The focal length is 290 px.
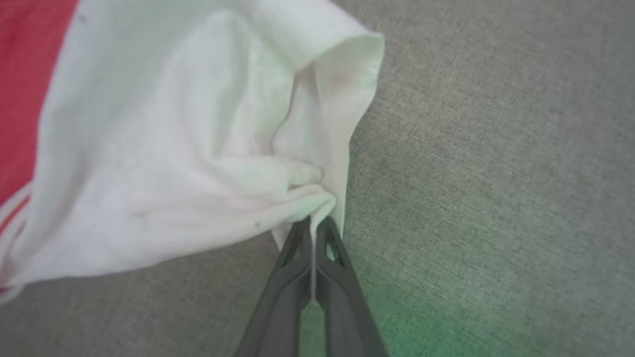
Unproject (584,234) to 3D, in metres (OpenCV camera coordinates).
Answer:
(0.101, 0.021, 0.109)

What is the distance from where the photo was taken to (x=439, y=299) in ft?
0.33

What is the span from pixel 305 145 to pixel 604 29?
159 mm

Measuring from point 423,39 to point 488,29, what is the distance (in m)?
0.03

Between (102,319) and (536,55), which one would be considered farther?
(536,55)

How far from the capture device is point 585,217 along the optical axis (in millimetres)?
110

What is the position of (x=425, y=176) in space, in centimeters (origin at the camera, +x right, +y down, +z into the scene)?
(4.1, -0.1, 11.0)

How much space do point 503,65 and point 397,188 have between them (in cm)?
7.4

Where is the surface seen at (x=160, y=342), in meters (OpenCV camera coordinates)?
(-0.054, 0.057, 0.097)

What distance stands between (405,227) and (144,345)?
100 millimetres

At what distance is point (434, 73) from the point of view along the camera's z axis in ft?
0.40

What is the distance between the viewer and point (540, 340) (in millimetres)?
98

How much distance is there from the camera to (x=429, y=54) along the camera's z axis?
4.82 inches

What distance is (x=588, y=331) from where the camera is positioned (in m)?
0.10

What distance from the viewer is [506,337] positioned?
0.10 m

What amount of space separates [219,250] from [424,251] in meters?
0.07

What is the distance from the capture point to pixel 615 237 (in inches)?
4.27

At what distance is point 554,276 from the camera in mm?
104

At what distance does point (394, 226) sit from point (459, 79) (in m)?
0.07

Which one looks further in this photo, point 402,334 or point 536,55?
point 536,55
